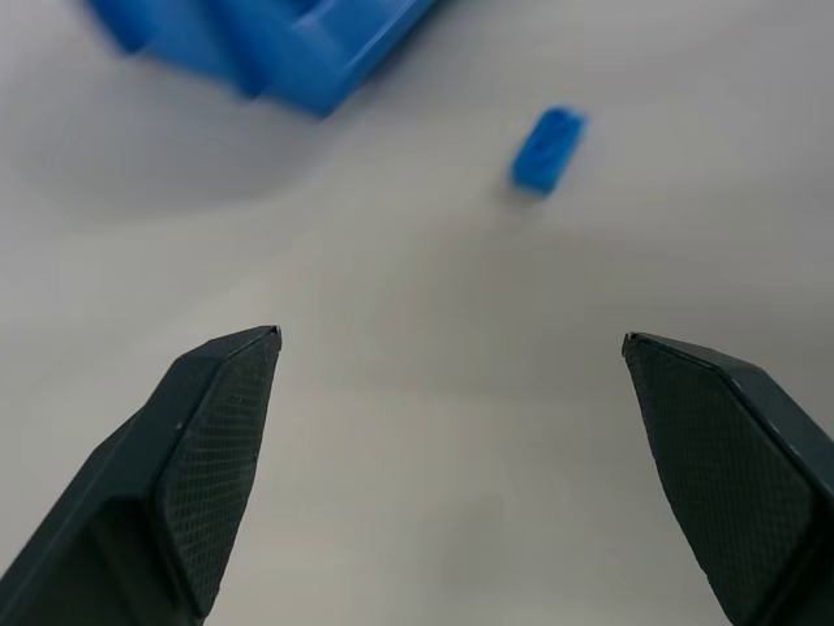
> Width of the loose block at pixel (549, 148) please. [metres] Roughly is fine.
0.02 metres.
